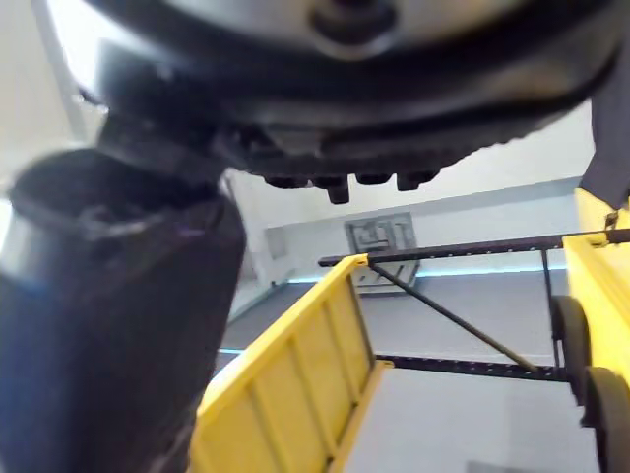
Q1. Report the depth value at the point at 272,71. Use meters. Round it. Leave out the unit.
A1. 0.05

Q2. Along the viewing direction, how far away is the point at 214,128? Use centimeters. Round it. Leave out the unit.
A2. 6

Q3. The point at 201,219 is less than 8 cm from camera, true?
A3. yes

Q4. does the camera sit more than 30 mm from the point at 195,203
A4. yes

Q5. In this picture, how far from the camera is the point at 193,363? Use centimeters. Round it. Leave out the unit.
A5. 6

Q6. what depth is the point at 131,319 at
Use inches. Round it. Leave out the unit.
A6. 2

